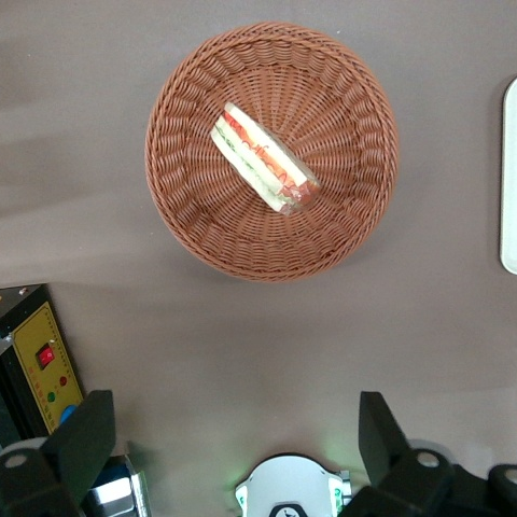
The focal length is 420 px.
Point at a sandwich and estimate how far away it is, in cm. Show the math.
Location: (263, 162)
Edge pixels: (243, 178), (279, 142)
Apparent span = sqrt((279 - 243)**2 + (178 - 142)**2) = 51 px
Real span ~ 5.3 cm
Distance = focal length * real span / apparent span = 420 * 5.3 / 51 = 43.6 cm
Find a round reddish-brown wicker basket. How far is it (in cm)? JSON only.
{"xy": [183, 206], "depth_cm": 52.3}
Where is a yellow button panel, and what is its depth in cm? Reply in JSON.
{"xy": [42, 355], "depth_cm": 56.0}
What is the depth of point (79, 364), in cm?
64.8
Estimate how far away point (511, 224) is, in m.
0.561
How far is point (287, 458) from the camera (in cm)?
69.1
